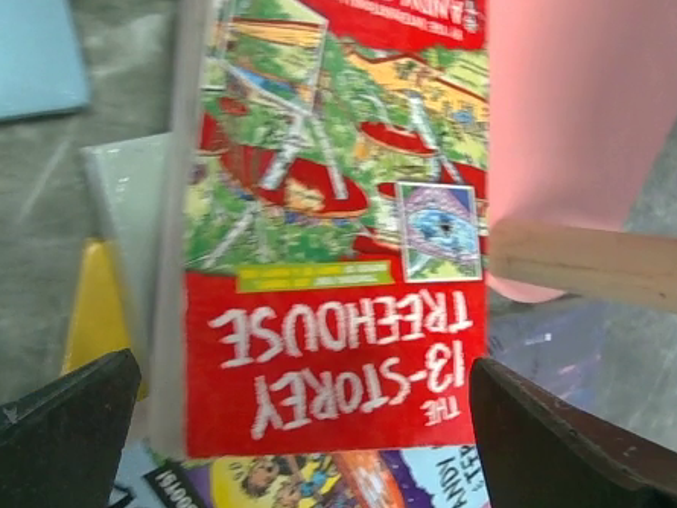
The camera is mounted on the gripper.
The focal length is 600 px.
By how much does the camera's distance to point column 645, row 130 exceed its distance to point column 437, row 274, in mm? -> 162mm.
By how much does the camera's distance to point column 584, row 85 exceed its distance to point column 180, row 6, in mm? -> 117mm.
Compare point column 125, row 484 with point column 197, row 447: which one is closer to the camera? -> Point column 197, row 447.
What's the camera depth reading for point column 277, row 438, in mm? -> 169mm.
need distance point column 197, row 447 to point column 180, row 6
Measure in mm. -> 163mm.
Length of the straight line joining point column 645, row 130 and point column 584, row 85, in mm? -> 77mm.
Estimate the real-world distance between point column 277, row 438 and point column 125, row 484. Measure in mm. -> 53mm.
